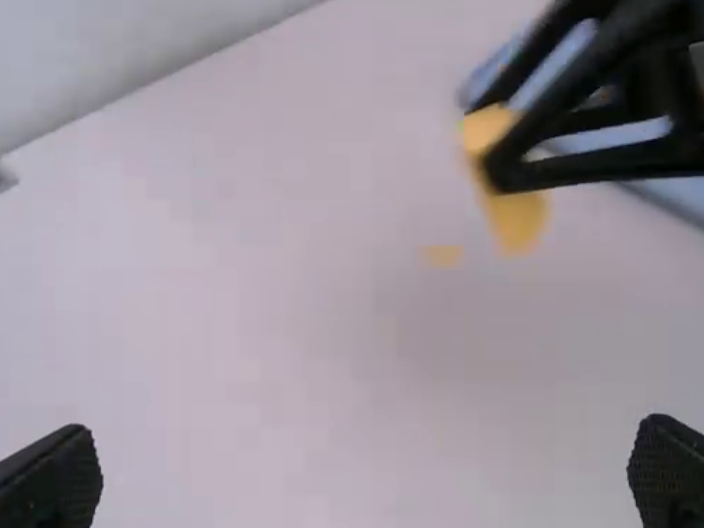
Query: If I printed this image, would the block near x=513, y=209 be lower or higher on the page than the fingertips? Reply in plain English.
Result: The block near x=513, y=209 is higher in the image.
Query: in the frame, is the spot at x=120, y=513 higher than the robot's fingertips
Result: No.
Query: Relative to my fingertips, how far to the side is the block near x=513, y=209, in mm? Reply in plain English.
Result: I need to move sideways to line up with the block near x=513, y=209, and the move is 54 mm right.
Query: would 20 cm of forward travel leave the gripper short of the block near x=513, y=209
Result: no
